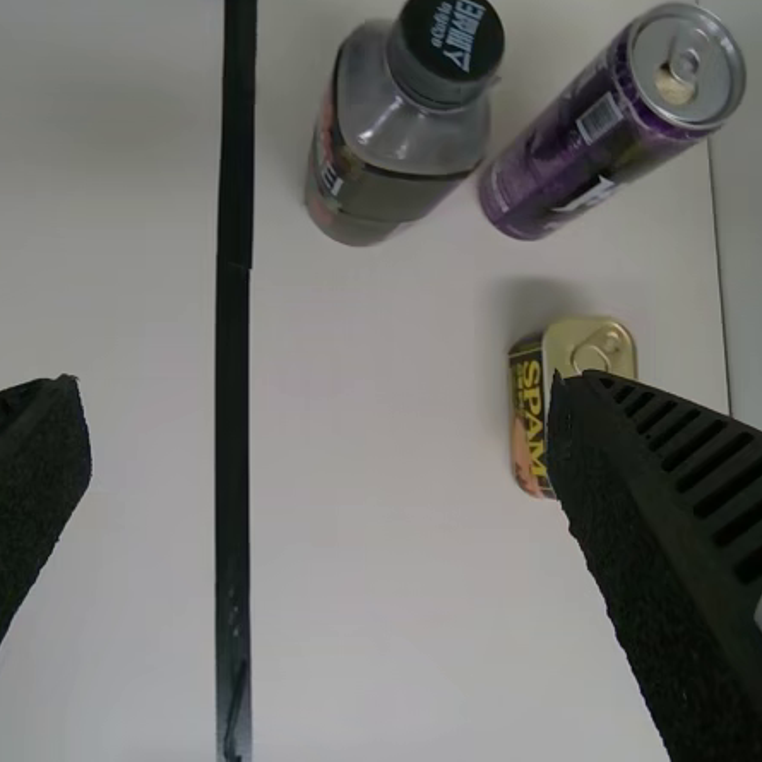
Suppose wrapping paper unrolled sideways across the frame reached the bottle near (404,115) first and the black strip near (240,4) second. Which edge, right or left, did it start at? right
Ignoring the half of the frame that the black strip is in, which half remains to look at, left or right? right
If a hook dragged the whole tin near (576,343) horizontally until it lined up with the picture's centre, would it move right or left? left
